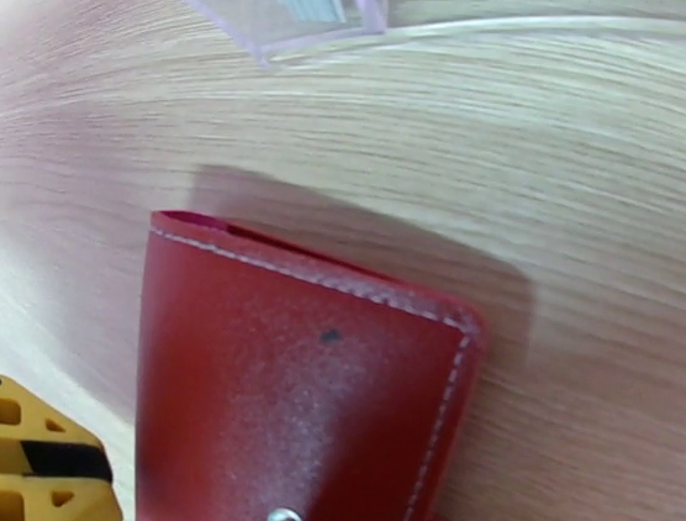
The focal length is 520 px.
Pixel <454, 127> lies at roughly 86 millimeters from the camera.
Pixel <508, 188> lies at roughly 82 millimeters from the camera.
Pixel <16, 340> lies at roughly 198 millimeters from the camera.
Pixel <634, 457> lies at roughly 70 millimeters from the camera.
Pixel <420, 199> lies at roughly 91 millimeters from the camera.
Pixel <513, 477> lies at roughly 81 millimeters from the camera.
